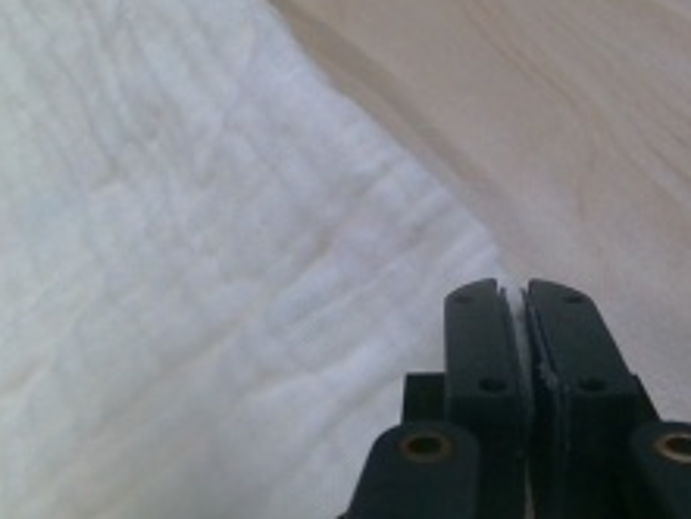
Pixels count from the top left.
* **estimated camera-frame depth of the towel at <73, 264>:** 163 millimetres
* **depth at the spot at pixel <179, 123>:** 173 millimetres
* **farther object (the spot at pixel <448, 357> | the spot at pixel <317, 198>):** the spot at pixel <317, 198>
